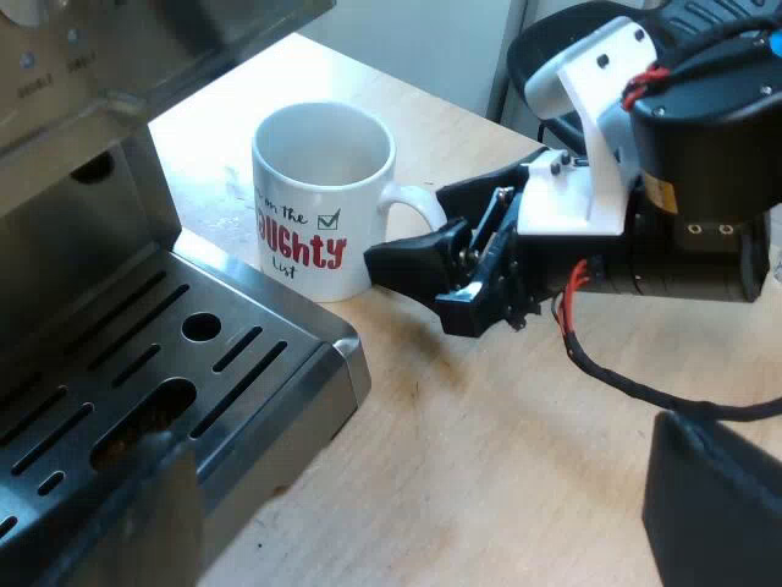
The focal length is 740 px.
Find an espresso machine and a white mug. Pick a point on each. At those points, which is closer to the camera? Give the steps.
Espresso machine: at (86, 232), depth ≈ 35.1 cm
White mug: at (320, 196), depth ≈ 39.1 cm
Compare the depths: 35.1 < 39.1
Closer to the camera: espresso machine
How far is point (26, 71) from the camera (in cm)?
15.8
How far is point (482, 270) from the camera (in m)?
0.348
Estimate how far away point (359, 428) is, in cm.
40.6
